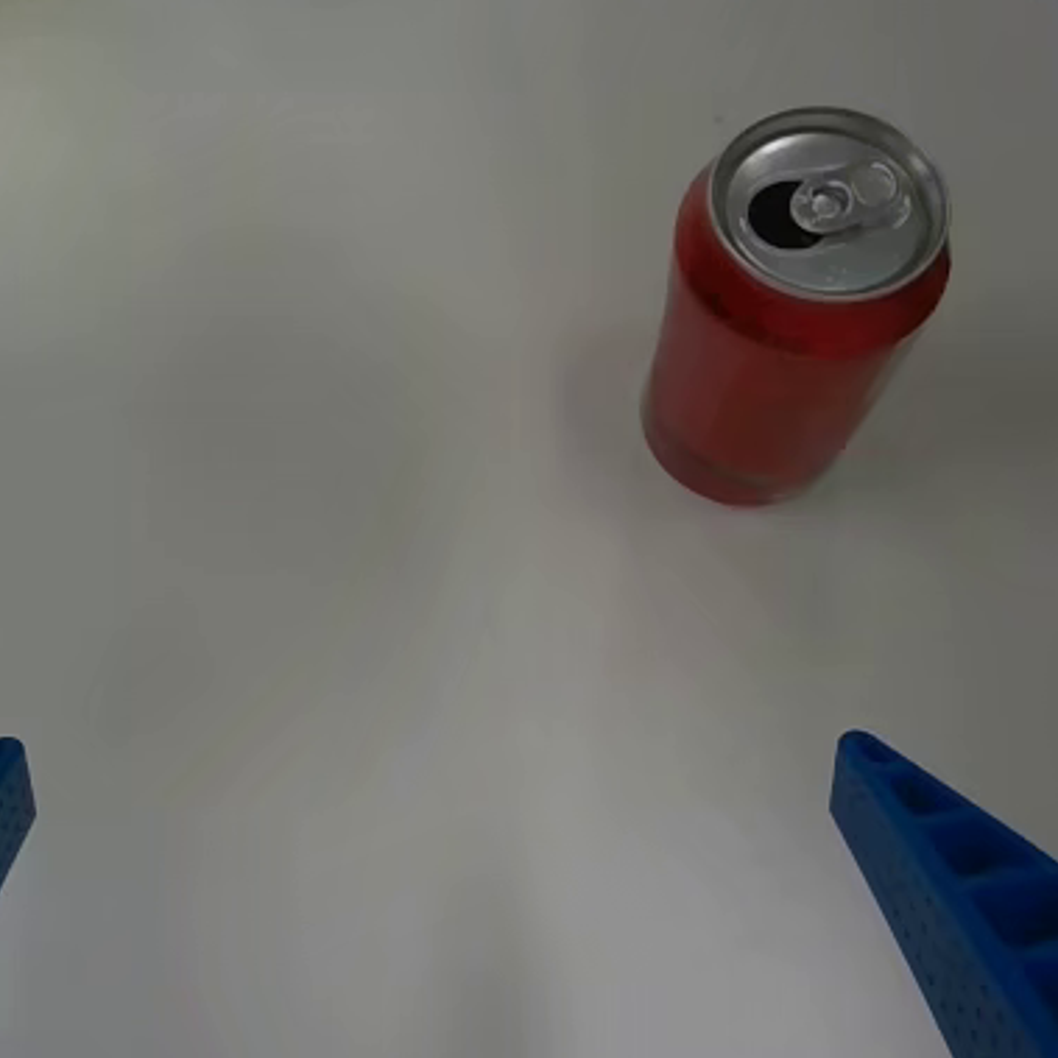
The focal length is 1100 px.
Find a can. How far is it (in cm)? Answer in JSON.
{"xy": [794, 277], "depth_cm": 25.1}
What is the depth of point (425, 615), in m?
0.35
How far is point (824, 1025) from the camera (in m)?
0.29
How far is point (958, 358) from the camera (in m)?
0.37
